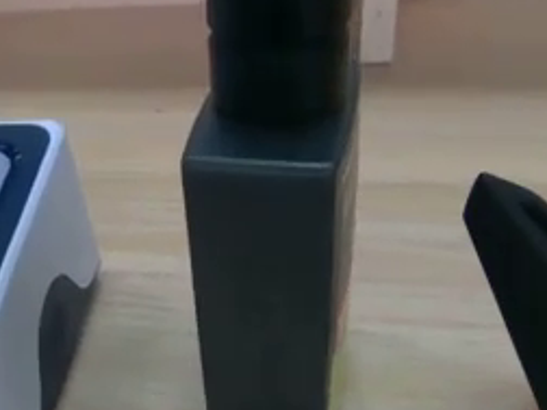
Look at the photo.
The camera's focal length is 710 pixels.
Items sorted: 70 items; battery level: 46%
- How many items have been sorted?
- 70 items have been sorted.
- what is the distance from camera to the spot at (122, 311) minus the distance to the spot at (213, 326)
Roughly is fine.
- 81 millimeters
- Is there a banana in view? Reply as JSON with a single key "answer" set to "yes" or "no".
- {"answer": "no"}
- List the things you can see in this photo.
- A dark squarish bottle, a white and dark device with rounded corners, and a black gripper finger are on or above a light wooden surface.
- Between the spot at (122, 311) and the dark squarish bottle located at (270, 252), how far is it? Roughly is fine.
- 117 millimeters
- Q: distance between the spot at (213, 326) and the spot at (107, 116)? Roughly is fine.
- 233 millimeters
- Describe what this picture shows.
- A dark, square-sided container with a black round neck stands on a pale wood-grain surface, with part of a white and dark object to the left and a black finger-like part to the right.
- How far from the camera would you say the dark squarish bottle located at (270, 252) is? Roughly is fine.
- 161 millimeters
